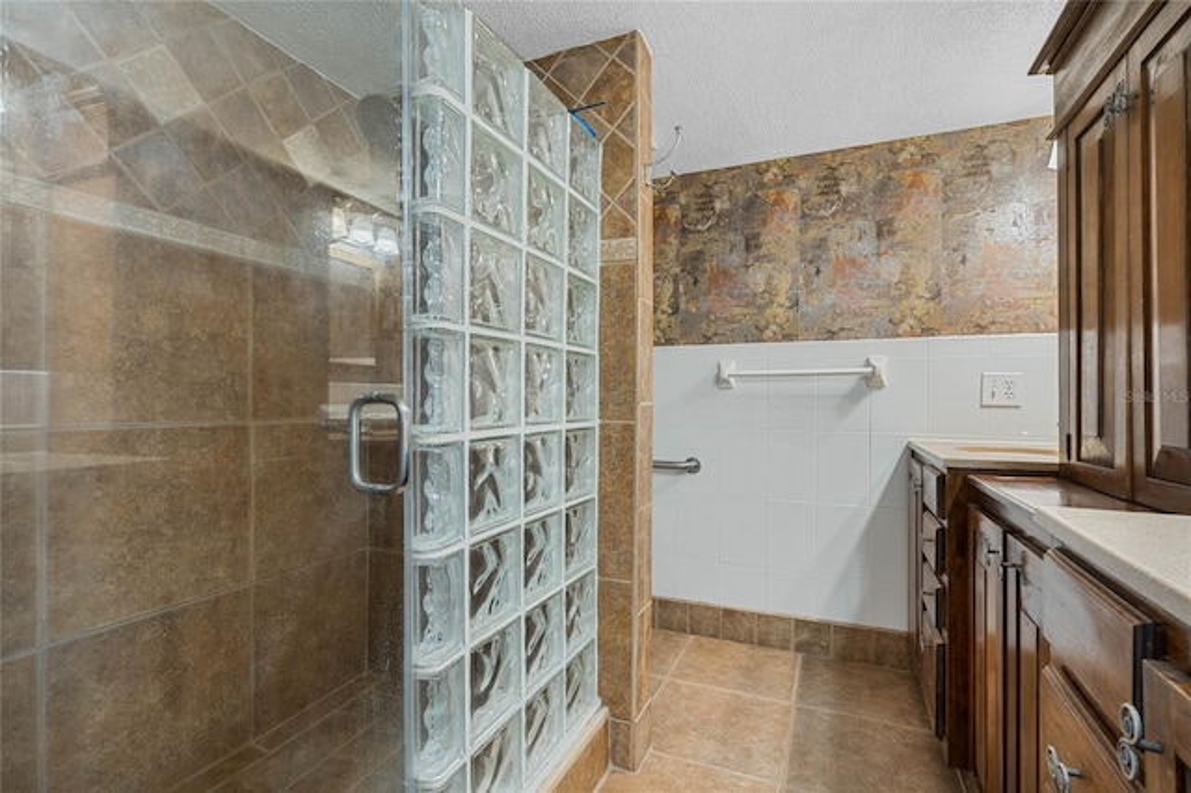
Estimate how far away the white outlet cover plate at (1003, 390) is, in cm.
201.4
